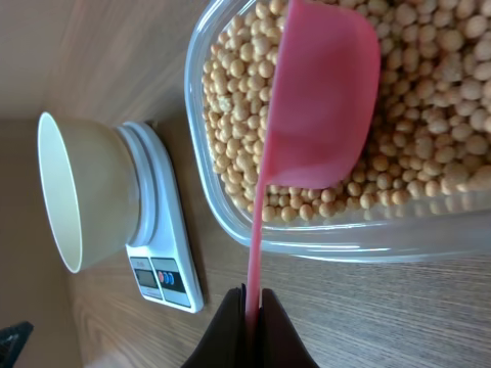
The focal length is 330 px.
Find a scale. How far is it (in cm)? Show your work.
Position in the image: (157, 246)
Edges: (129, 122), (172, 307)
Size in the image = √((172 − 129)² + (307 − 122)²) = 190 px
True size ≈ 21.5 cm
Distance from the camera = focal length × true size ÷ size in the image = 330 × 21.5 ÷ 190 = 37.3 cm
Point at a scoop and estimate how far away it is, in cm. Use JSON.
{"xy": [324, 90], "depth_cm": 10.1}
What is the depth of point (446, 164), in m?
0.113
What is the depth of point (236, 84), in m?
0.154
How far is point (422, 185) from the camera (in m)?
0.118
